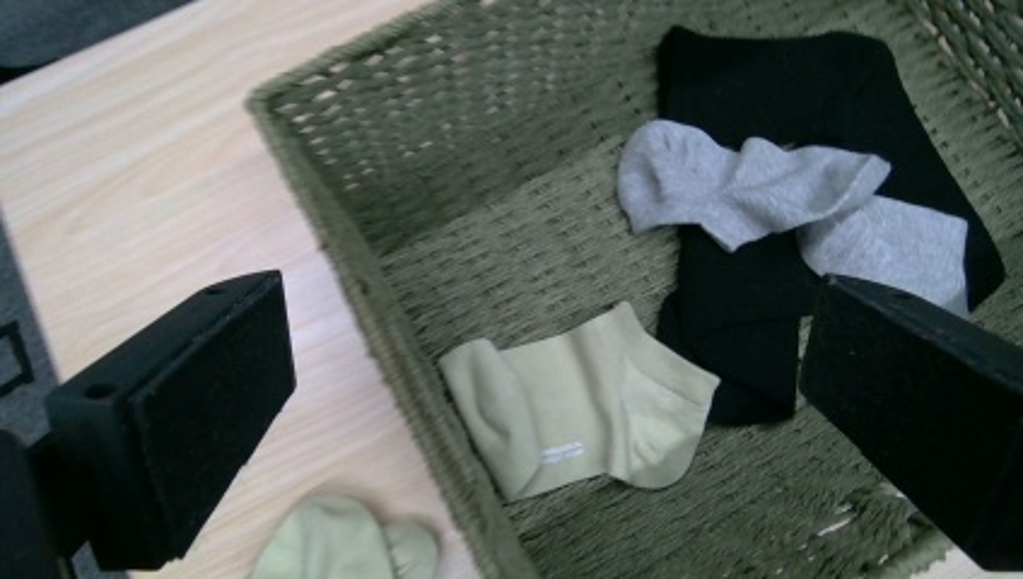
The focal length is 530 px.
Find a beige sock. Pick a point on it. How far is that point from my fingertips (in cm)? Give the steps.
Where the fingertips would meet: at (558, 299), depth ~ 11.2 cm
Beige sock: at (331, 544), depth ~ 27.7 cm
Ahead = object depth - fingertip depth = 27.7 - 11.2 = 16.5 cm
Right of the fingertips ~ -10.6 cm
Down from the fingertips ~ 13.3 cm
Straight-line distance = sqrt(ahead**2 + right**2 + down**2) = sqrt(16.5**2 + (-10.6)**2 + 13.3**2) = 23.7 cm
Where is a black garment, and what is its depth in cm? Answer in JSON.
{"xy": [797, 90], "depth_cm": 31.7}
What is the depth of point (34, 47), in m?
1.063
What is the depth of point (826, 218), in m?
0.282
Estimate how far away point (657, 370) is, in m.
0.277
